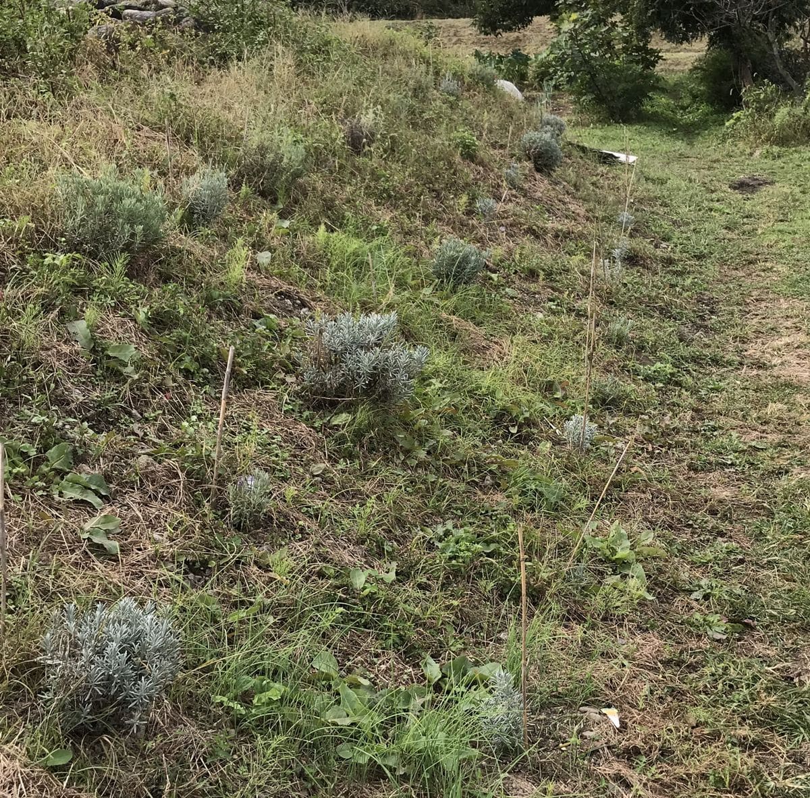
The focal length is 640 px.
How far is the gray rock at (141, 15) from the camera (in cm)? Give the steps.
Edges: (121, 14), (155, 17)
Real span ~ 34.4 cm
Span in pixels = sqrt((155 - 121)**2 + (17 - 14)**2) = 34 px
Depth = focal length * real span / span in pixels = 640 * 34.4 / 34 = 647.5 cm
